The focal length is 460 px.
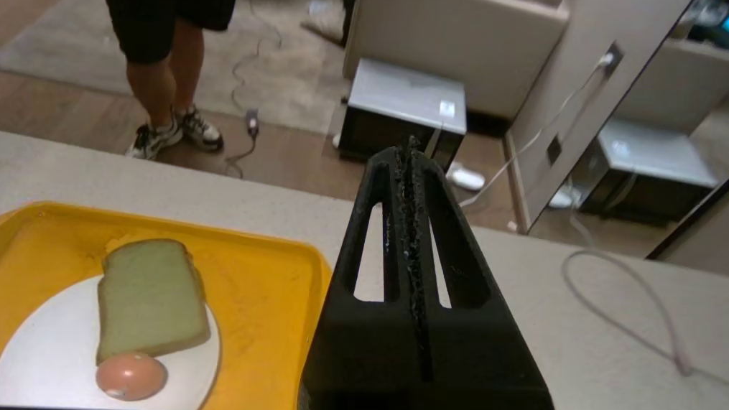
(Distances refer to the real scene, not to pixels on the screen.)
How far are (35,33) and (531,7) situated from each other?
7.110 feet

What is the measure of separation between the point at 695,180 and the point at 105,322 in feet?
7.055

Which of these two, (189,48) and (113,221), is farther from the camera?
(189,48)

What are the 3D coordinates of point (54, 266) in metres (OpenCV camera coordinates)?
(-0.355, 0.070, 0.528)

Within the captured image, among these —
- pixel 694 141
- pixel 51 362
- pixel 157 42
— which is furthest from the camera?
pixel 694 141

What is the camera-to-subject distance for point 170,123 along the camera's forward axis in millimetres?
1704

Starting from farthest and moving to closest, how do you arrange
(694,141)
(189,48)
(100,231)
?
1. (694,141)
2. (189,48)
3. (100,231)

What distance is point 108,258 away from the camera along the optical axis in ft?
1.676

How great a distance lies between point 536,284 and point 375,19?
1.454 meters

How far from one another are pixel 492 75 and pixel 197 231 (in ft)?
5.529

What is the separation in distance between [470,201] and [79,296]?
5.212ft

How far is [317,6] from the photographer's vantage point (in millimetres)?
2673

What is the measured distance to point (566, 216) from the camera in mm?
1957

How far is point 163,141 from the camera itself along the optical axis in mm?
1728

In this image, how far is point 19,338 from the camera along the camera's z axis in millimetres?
462

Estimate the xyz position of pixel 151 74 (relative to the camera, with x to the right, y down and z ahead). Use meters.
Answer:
(-0.650, -0.398, 1.393)

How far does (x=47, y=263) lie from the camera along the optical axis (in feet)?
1.732

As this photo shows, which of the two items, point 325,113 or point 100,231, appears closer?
point 100,231

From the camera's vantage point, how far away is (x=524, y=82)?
1.989 metres

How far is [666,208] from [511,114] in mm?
761

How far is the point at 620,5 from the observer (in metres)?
1.476

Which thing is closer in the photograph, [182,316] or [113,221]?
[182,316]

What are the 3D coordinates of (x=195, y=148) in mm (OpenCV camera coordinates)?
(-664, -223, 1816)
